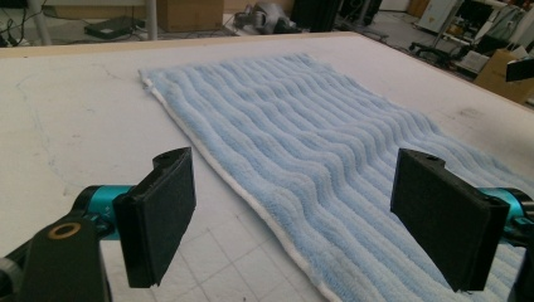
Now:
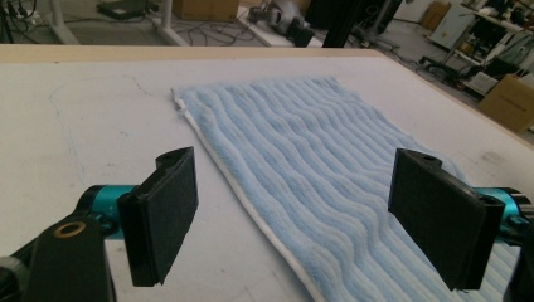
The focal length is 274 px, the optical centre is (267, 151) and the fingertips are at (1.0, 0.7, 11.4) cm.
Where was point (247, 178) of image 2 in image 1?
[212, 138]
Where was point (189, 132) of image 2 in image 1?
[157, 106]
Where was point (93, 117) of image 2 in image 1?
[61, 99]
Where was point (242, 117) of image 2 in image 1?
[209, 90]
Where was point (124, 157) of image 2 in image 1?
[90, 130]
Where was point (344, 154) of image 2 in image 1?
[313, 114]
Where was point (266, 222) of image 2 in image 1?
[229, 173]
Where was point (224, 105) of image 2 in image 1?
[192, 81]
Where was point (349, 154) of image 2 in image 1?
[318, 114]
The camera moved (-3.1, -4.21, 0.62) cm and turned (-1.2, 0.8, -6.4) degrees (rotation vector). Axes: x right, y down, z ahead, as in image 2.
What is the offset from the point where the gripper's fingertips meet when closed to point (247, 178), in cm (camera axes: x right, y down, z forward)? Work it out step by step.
In image 1: (212, 138)
Lens distortion: small
Without the rotation = (212, 138) rotated by (1.2, -0.8, 6.4) degrees = (210, 126)
Shift in y = 126 − 178 = -52 px
Pixels from centre = 126 − 151 = -25 px
Depth = (focal length × move down − pixels from centre × move ahead) ÷ shift = (274 × (-4.21) − (-25) × 0.62) ÷ (-52) = (-1153.54 − (-15.5)) ÷ (-52) = -1138.04 ÷ (-52) = 21.9 cm
Right of the camera = (x − centre x) × depth ÷ focal length = (247 − 267) × 21.9 ÷ 274 = -1.6 cm
Down from the camera = (y − centre y) × depth ÷ focal length = (178 − 151) × 21.9 ÷ 274 = 2.2 cm
Offset = (right, down, depth) − fingertips = (-1.6, 2.2, 21.9) − (1.0, 0.7, 11.4) = (-2.6, 1.5, 10.5) cm
Between the fingers? no
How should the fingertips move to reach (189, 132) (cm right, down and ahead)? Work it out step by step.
In image 1: (157, 106)
Lens distortion: small
Without the rotation = (157, 106) rotated by (1.2, -0.8, 6.4) degrees = (158, 87)
Shift in y = 87 − 132 = -45 px
Pixels from centre = 87 − 151 = -64 px
Depth = (focal length × move down − pixels from centre × move ahead) ÷ shift = (274 × (-4.21) − (-64) × 0.62) ÷ (-45) = (-1153.54 − (-39.68)) ÷ (-45) = -1113.86 ÷ (-45) = 24.8 cm
Right of the camera = (x − centre x) × depth ÷ focal length = (189 − 267) × 24.8 ÷ 274 = -7.1 cm
Down from the camera = (y − centre y) × depth ÷ focal length = (132 − 151) × 24.8 ÷ 274 = -1.7 cm
Offset = (right, down, depth) − fingertips = (-7.1, -1.7, 24.8) − (1.0, 0.7, 11.4) = (-8.1, -2.4, 13.4) cm
Between the fingers? no
